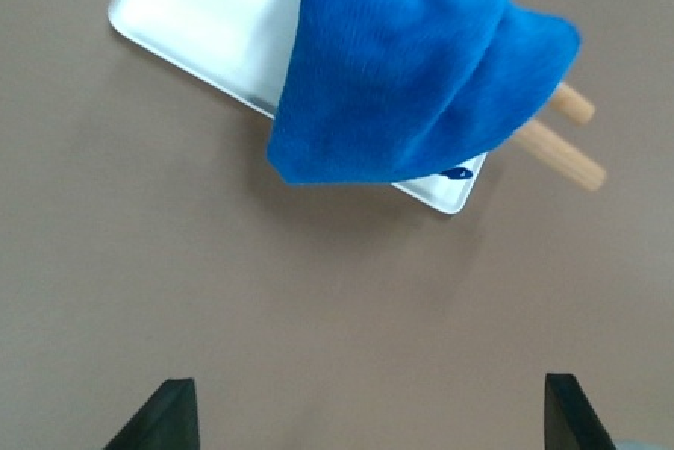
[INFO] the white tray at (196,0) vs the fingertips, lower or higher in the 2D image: higher
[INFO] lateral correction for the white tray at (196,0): left
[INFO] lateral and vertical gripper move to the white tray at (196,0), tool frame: 11.1 cm to the left; 14.0 cm up
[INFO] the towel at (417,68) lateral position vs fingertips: 1.3 cm to the right
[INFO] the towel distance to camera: 23.3 cm
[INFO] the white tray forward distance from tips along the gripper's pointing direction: 17.7 cm
